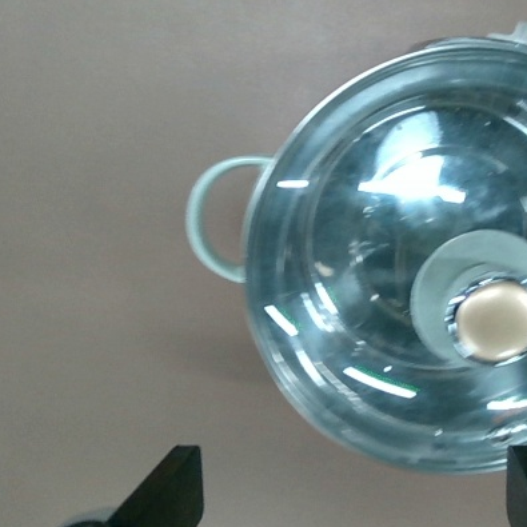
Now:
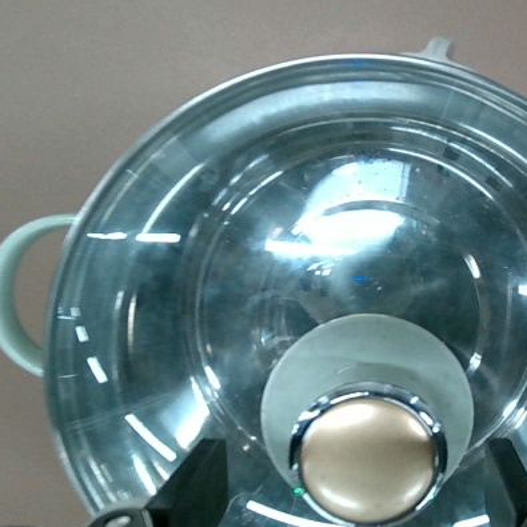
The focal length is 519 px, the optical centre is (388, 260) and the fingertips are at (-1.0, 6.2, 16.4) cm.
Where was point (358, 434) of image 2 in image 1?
[497, 302]
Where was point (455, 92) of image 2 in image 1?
out of view
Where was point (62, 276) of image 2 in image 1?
[260, 199]
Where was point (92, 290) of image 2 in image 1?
[276, 211]
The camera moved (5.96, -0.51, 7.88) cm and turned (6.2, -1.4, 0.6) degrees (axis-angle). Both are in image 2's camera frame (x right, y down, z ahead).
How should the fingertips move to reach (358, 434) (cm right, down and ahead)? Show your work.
In image 1: (497, 302)
Lens distortion: small
Without the rotation = (497, 302) rotated by (-6.2, 1.4, -0.6) degrees = (513, 358)
Parallax in x = 513 - 358 = 155 px
Pixels from centre = 513 - 388 = 125 px
Depth = (focal length * move right - pixels from centre * move ahead) / parallax = (519 * 5.96 - 125 * 7.88) / 155 = (3093.24 - 985) / 155 = 2108.24 / 155 = 13.6 cm
Right of the camera = (x - centre x) * depth / focal length = (358 - 388) * 13.6 / 519 = -0.8 cm
Down from the camera = (y - centre y) * depth / focal length = (434 - 260) * 13.6 / 519 = 4.6 cm
Offset = (right, down, depth) - fingertips = (-0.8, 4.6, 13.6) - (-1.0, 6.2, 16.4) = (0.2, -1.6, -2.8) cm
Between the fingers? no
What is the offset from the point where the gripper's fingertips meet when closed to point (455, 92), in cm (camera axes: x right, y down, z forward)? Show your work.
In image 1: out of view, so can't triangulate
Depth by eye: about 18.2 cm
Right of the camera = (x - centre x) * depth / focal length = (455 - 388) * 18.2 / 519 = 2.3 cm
Down from the camera = (y - centre y) * depth / focal length = (92 - 260) * 18.2 / 519 = -5.9 cm
Offset = (right, down, depth) - fingertips = (2.3, -5.9, 18.2) - (-1.0, 6.2, 16.4) = (3.3, -12.1, 1.8) cm
Between the fingers? no
